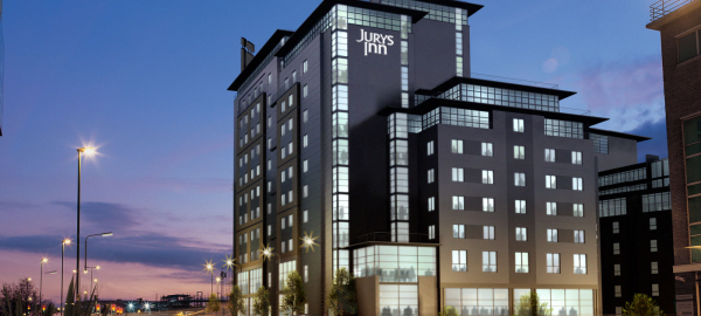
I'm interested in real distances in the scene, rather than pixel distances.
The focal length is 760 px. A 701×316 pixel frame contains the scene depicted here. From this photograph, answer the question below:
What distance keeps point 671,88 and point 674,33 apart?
3439mm

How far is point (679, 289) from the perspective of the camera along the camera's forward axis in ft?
147

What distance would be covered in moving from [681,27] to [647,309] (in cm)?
3176

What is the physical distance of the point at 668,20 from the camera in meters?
47.7

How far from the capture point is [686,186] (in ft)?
151

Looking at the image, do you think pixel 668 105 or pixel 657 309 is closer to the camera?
pixel 668 105

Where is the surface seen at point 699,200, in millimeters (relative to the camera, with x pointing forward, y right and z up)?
(45094, 20588, -2517)

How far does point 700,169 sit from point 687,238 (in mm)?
4156

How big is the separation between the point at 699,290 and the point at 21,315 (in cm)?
3702

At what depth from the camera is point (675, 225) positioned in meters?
46.2

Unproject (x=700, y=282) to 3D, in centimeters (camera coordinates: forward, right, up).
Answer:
(4338, 1987, -707)

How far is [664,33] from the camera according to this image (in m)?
48.4

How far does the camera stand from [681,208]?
4609cm

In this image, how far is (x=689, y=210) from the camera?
149 ft

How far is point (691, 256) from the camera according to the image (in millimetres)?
44500

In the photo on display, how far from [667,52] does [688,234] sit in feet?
37.9

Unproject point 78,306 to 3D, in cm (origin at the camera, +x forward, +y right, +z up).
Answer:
(1994, -709, -386)

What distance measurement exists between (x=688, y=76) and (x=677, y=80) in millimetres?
969

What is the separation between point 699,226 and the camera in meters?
44.7
